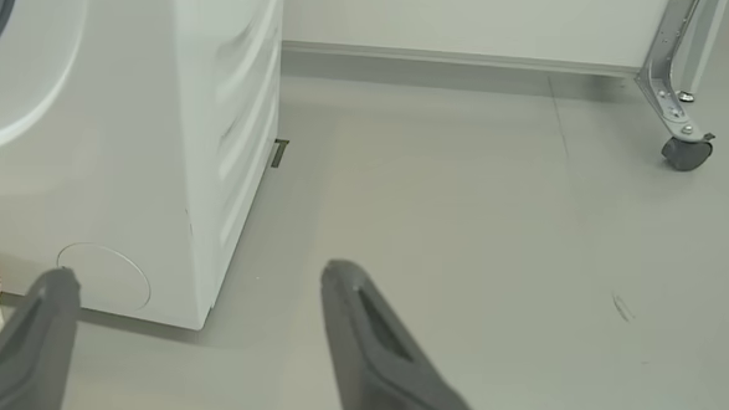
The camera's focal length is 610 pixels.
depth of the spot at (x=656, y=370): 739 millimetres.
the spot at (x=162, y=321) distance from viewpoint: 649 millimetres.
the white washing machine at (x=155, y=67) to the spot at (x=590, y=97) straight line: 941 millimetres.
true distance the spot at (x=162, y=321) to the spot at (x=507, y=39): 772 millimetres.
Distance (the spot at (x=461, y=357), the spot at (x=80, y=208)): 434 millimetres.
